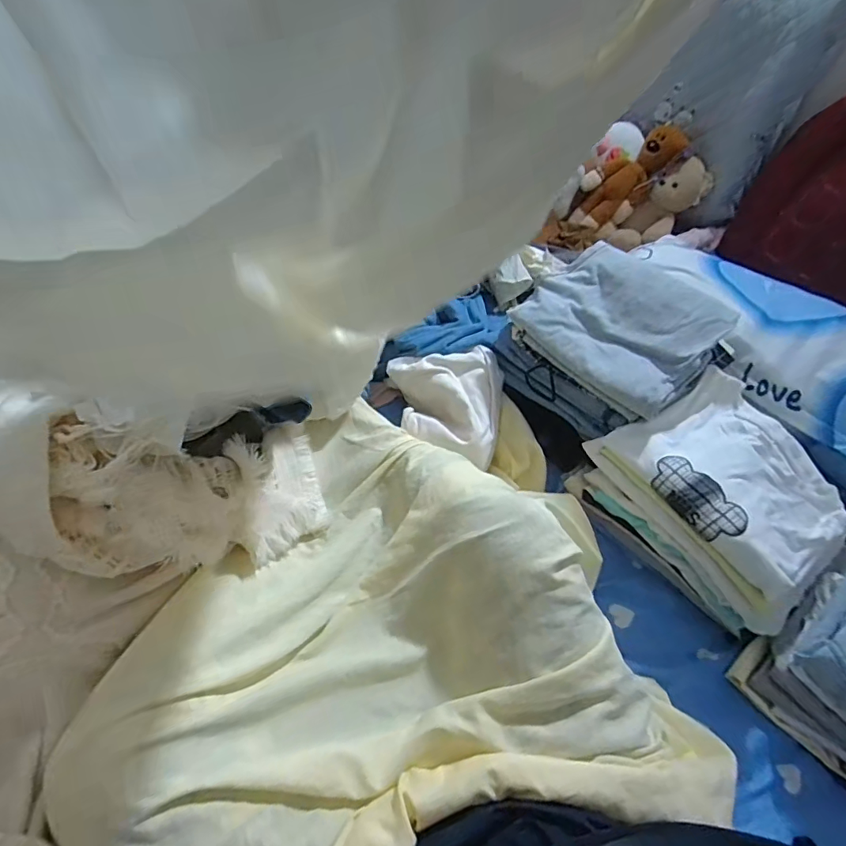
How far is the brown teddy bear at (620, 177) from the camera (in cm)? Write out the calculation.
Edge pixels: (566, 221), (688, 137)
Physical size ~ 36.5 cm
Apparent size = sqrt((688 - 566)**2 + (221 - 137)**2) = 148 px
Focal length ~ 480 px
Distance = focal length * physical size / apparent size = 480 * 36.5 / 148 = 118.4 cm
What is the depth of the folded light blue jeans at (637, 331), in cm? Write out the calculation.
Edge pixels: (547, 276), (694, 381)
Physical size ~ 25.9 cm
Apparent size = sqrt((694 - 547)**2 + (381 - 276)**2) = 181 px
Distance = focal length * physical size / apparent size = 480 * 25.9 / 181 = 68.7 cm
